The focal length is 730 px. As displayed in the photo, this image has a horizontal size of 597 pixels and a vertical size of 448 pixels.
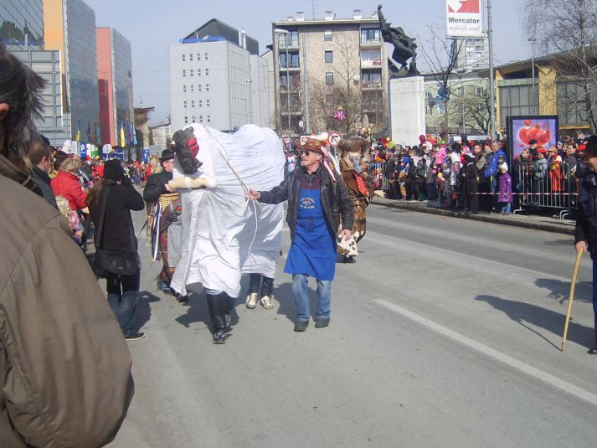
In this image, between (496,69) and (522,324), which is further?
(496,69)

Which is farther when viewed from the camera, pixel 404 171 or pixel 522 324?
pixel 404 171

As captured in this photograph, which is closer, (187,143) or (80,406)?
(80,406)

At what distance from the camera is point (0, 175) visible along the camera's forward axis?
166 cm

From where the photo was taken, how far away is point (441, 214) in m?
21.0

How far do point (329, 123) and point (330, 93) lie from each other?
7.49 metres

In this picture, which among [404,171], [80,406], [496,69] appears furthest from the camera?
[496,69]

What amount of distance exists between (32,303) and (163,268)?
8.50 meters

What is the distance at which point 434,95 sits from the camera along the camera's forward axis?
66.6 m

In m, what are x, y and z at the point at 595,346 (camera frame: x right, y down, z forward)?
(2.62, 1.08, 6.27)

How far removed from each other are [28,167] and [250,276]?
243 inches

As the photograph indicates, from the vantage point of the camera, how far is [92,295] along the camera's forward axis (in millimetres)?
1672

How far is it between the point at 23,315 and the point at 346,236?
602cm

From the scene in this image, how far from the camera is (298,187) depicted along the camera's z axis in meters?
7.51

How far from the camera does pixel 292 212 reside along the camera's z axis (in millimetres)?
7535

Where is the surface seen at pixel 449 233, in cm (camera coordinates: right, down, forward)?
(335, 20, 1600)

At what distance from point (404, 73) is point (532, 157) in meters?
16.1

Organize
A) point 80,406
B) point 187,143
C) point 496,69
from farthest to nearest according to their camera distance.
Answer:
1. point 496,69
2. point 187,143
3. point 80,406

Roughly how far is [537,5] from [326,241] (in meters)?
32.2

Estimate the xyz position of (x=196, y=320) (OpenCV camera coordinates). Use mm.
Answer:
(-1155, 1091, 8280)

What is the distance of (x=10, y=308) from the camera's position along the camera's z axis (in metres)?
1.56

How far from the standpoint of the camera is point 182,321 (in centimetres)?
830

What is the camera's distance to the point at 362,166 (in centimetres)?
1259
